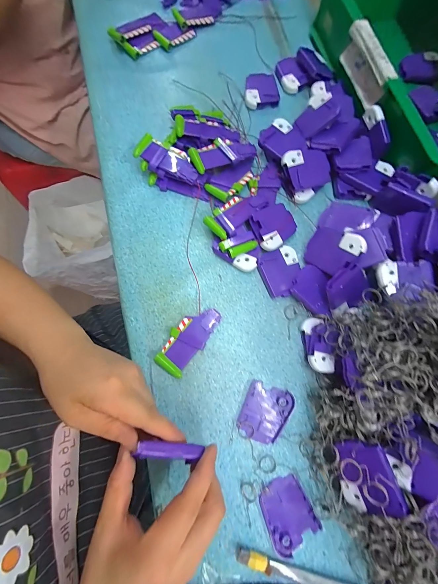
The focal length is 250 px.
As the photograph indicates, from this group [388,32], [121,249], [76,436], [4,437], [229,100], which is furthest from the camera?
[388,32]

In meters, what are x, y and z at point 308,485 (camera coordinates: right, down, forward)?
(0.097, 0.210, 0.272)

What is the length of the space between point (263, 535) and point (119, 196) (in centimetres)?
43.5

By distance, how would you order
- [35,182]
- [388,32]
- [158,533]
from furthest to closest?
[35,182] → [388,32] → [158,533]

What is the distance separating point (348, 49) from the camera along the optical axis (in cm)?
35.4

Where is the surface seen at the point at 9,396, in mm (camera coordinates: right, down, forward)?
(-179, 90, 215)

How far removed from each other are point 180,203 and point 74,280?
1.648 feet

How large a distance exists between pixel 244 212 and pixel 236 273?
80 mm

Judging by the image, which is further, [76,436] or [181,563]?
[76,436]

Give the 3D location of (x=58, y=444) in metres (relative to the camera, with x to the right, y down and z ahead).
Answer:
(-0.160, 0.152, 0.250)

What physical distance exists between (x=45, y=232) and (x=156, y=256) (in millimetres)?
571

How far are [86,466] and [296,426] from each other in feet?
0.76

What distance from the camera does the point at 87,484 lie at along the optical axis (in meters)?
0.26

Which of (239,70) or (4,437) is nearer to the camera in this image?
(4,437)

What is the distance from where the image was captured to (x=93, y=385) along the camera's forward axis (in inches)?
7.74

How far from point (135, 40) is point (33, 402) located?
1.756 ft

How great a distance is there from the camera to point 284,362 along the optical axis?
12.00 inches

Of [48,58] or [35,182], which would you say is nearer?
[48,58]

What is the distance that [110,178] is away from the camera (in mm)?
354

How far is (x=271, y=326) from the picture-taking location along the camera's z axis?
314 mm

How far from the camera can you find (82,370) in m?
0.21

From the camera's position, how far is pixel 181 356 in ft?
0.97

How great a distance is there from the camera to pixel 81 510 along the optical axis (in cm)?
25.4
